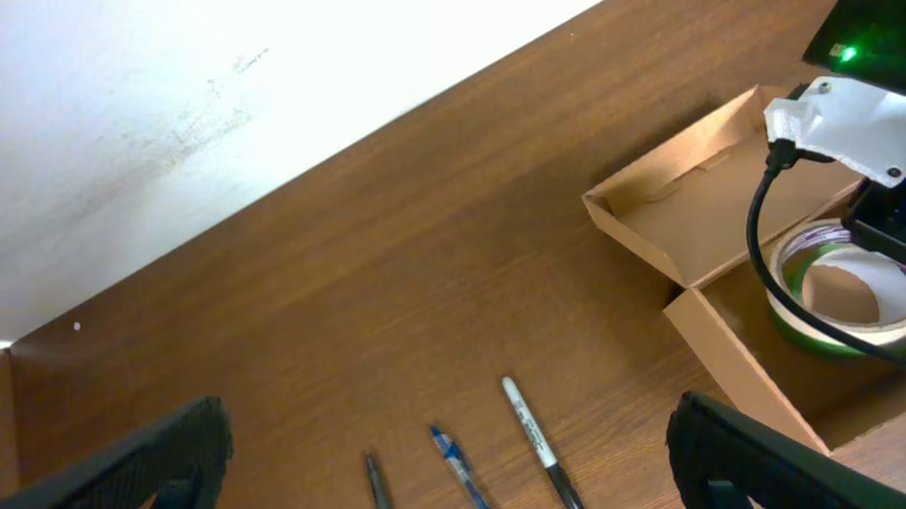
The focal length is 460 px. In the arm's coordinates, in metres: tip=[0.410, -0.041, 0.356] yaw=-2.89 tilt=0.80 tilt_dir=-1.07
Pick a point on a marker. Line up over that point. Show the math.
Marker: pixel (545, 454)
Spot straight below the gripper: (548, 407)
Gap right in the picture ≈ -0.004 m
Gap up in the picture ≈ -0.040 m
Picture right, in the arm's axes = (cos(yaw), sin(yaw)) = (cos(-2.89), sin(-2.89)) = (-0.969, -0.249)
Picture up, in the arm's axes = (-sin(yaw), cos(yaw)) = (0.249, -0.969)
Move = gap right × picture right + gap up × picture up = -0.004 × (-0.969, -0.249) + (-0.040) × (0.249, -0.969) = (-0.006, 0.040) m
Target = tip + move = (0.410, -0.041) + (-0.006, 0.040) = (0.404, -0.001) m
Distance to move = √((-0.006)² + 0.040²) = 0.040 m
Lined up already (within 0.02 m)? 0.040 ≥ 0.02, so no
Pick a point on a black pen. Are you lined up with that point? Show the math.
Black pen: pixel (370, 464)
Spot straight below the gripper: (548, 407)
Gap right in the picture ≈ -0.174 m
Gap up in the picture ≈ -0.055 m
Picture right, in the arm's axes = (cos(yaw), sin(yaw)) = (cos(-2.89), sin(-2.89)) = (-0.969, -0.249)
Picture up, in the arm's axes = (-sin(yaw), cos(yaw)) = (0.249, -0.969)
Move = gap right × picture right + gap up × picture up = -0.174 × (-0.969, -0.249) + (-0.055) × (0.249, -0.969) = (0.155, 0.097) m
Target = tip + move = (0.410, -0.041) + (0.155, 0.097) = (0.565, 0.056) m
Distance to move = √(0.155² + 0.097²) = 0.183 m
Lined up (within 0.02 m)? 0.183 ≥ 0.02, so no
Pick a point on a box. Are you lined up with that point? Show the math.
Box: pixel (668, 205)
Spot straight below the gripper: (548, 407)
Gap right in the picture ≈ 0.121 m
Gap up in the picture ≈ 0.178 m
Picture right, in the arm's axes = (cos(yaw), sin(yaw)) = (cos(-2.89), sin(-2.89)) = (-0.969, -0.249)
Picture up, in the arm's axes = (-sin(yaw), cos(yaw)) = (0.249, -0.969)
Move = gap right × picture right + gap up × picture up = 0.121 × (-0.969, -0.249) + 0.178 × (0.249, -0.969) = (-0.073, -0.203) m
Target = tip + move = (0.410, -0.041) + (-0.073, -0.203) = (0.337, -0.244) m
Distance to move = √((-0.073)² + (-0.203)²) = 0.216 m
Lined up (within 0.02 m)? 0.216 ≥ 0.02, so no
